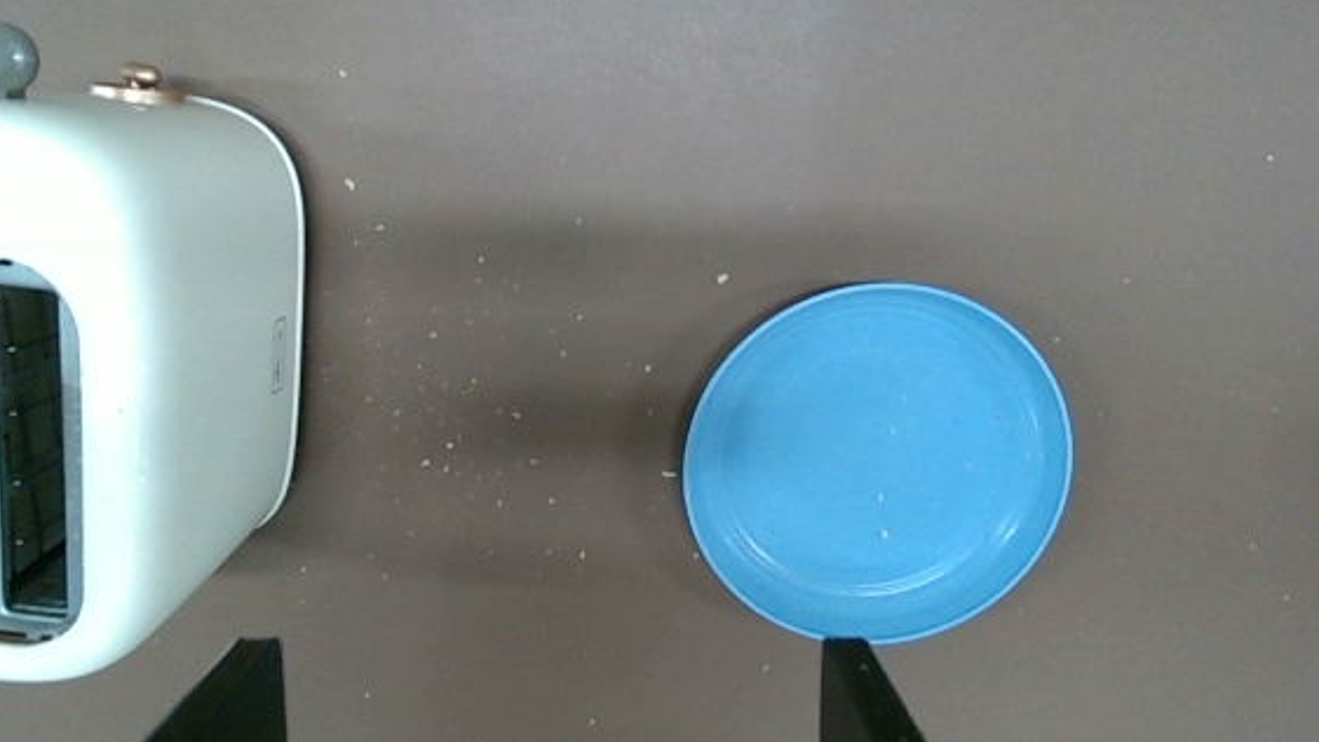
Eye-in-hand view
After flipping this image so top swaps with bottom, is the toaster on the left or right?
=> left
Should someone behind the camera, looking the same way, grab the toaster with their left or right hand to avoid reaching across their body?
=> left
